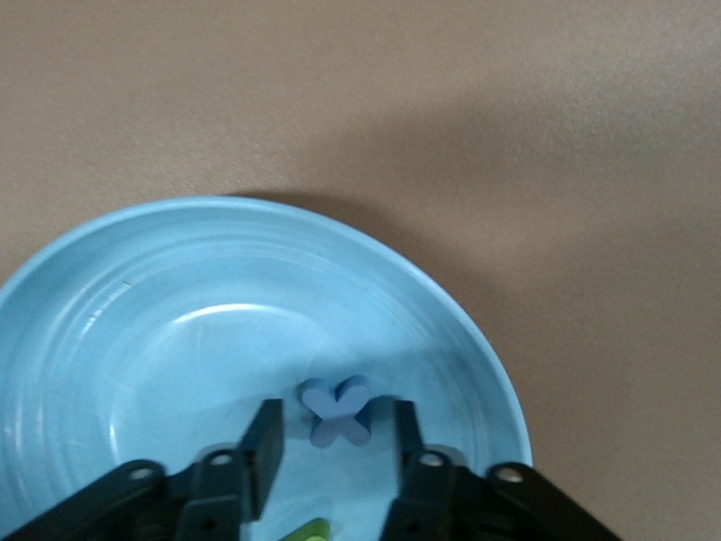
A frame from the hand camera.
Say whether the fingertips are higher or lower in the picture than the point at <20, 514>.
higher

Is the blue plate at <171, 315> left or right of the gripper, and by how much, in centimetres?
6.0 centimetres left

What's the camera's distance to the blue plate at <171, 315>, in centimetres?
15.9 centimetres

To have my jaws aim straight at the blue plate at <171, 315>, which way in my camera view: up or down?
up

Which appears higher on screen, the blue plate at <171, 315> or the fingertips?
the blue plate at <171, 315>

